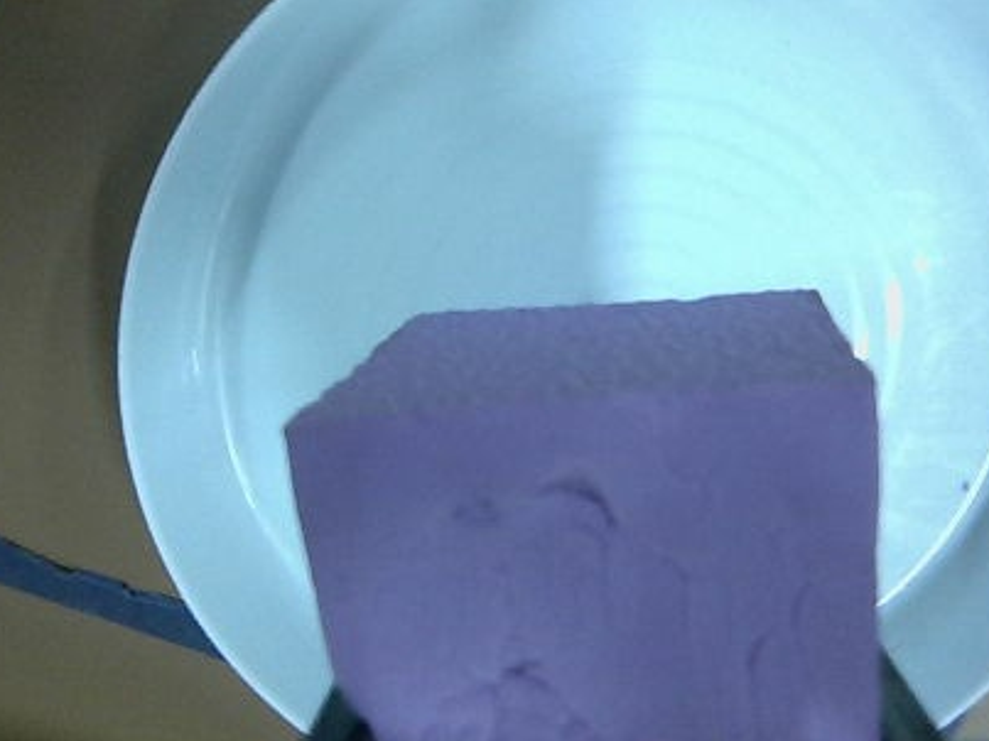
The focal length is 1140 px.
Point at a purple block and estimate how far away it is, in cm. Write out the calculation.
Pixel: (590, 523)
Endpoints: (314, 581), (871, 576)
Apparent span = sqrt((871 - 314)^2 + (581 - 576)^2) = 557 px
Physical span ≈ 5.8 cm
Distance from the camera = focal length * physical span / apparent span = 1140 * 5.8 / 557 = 11.9 cm
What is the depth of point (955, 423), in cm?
24.4
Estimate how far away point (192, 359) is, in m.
0.228
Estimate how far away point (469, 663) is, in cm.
11.9
